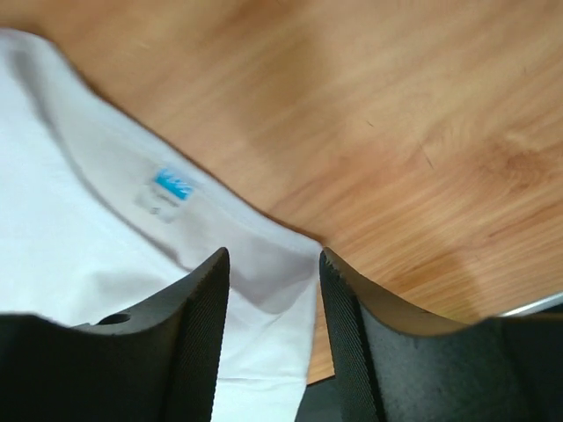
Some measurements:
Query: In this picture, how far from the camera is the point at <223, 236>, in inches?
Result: 8.5 in
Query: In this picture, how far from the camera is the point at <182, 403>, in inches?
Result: 3.1 in
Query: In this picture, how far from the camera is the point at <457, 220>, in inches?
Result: 8.1 in
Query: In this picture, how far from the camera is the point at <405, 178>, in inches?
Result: 7.6 in
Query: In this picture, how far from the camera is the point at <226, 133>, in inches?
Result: 7.2 in
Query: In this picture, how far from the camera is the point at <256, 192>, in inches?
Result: 7.9 in
